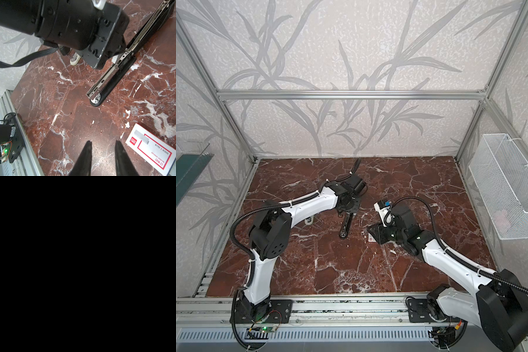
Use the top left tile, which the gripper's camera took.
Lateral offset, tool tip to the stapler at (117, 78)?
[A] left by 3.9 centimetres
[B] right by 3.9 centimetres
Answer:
B
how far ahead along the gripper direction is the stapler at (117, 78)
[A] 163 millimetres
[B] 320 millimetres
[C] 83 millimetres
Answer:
A
